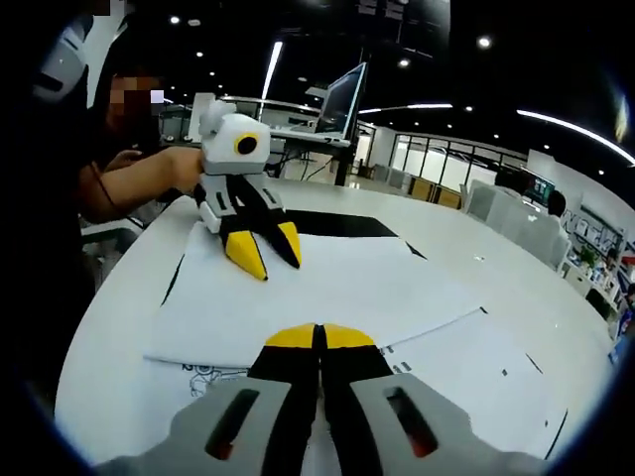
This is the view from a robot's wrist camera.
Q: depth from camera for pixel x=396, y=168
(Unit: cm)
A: 541.9 cm
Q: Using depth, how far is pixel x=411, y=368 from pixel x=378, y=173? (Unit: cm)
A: 586.6 cm
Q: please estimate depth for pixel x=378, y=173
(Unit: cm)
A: 545.6 cm
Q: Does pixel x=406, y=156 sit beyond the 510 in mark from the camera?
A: no
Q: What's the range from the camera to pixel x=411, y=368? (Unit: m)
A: 0.107 m
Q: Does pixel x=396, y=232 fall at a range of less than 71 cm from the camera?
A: yes
